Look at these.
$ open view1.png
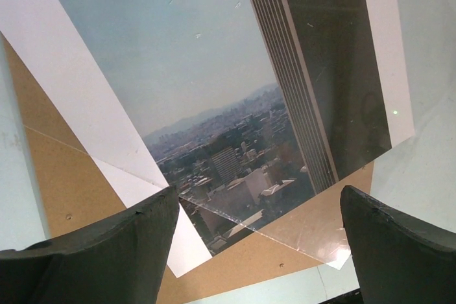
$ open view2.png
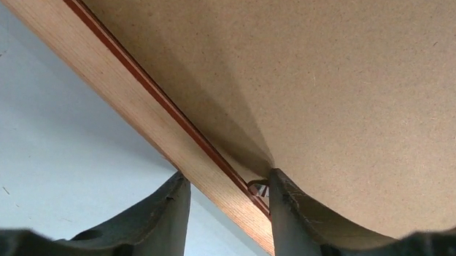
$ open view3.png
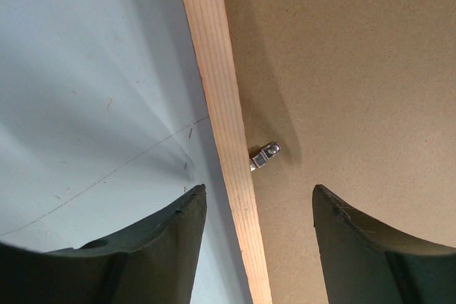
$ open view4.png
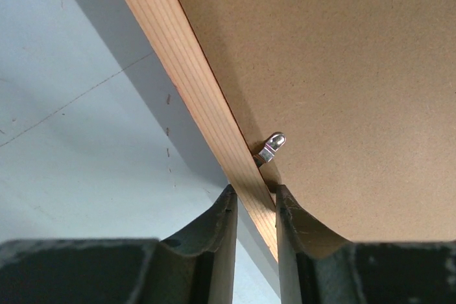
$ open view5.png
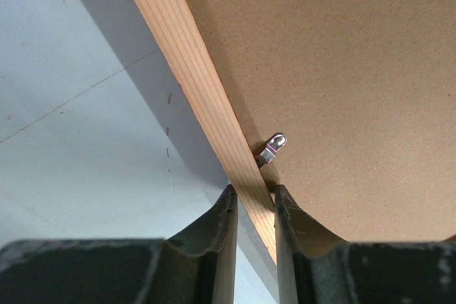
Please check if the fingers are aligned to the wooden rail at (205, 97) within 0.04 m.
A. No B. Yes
A
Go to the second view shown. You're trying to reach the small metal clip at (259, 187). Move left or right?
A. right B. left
A
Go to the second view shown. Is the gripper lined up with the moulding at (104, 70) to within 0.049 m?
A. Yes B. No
B
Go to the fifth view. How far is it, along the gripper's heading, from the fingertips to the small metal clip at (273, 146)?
0.012 m
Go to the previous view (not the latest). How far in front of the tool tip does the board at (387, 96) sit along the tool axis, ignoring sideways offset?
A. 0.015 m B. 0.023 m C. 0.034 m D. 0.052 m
C
